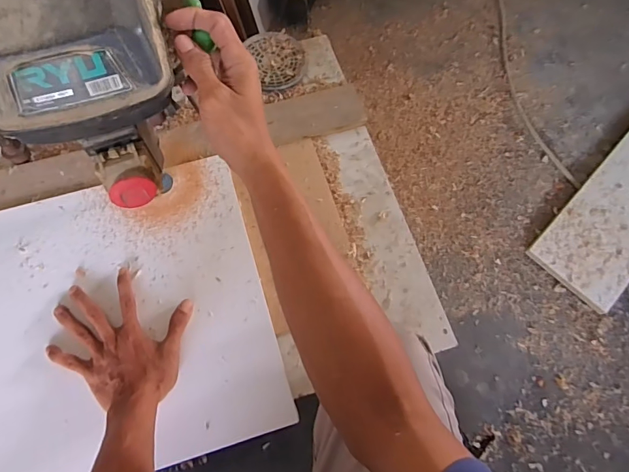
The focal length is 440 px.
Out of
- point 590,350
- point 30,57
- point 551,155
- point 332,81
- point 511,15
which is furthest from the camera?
point 511,15

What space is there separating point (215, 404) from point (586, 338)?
68.6 centimetres

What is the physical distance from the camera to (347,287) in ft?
1.23

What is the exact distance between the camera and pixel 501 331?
0.85m

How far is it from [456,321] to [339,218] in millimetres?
347

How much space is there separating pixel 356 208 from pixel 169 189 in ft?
0.93

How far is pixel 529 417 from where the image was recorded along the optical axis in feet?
2.65

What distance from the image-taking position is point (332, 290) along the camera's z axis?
1.216 feet

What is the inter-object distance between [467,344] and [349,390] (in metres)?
0.54

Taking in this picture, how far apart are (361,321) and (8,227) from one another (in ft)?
1.74

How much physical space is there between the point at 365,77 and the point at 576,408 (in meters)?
0.77

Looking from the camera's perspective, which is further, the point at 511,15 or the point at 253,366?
the point at 511,15

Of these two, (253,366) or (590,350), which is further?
(590,350)

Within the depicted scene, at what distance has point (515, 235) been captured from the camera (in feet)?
2.97

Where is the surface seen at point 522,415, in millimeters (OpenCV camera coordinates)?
(356, 306, 807)

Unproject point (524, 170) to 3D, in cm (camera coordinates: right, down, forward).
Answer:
(44.5, -14.3, 95.7)

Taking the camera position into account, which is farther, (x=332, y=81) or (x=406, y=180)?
(x=406, y=180)

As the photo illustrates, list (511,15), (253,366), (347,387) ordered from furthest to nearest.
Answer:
(511,15) > (253,366) > (347,387)

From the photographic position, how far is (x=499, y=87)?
100.8 centimetres

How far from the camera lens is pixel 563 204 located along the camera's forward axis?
923mm

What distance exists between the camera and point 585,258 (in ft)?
2.85

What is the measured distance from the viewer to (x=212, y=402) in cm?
55.2

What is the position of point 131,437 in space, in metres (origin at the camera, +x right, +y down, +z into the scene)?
(-0.190, 0.206, 0.453)
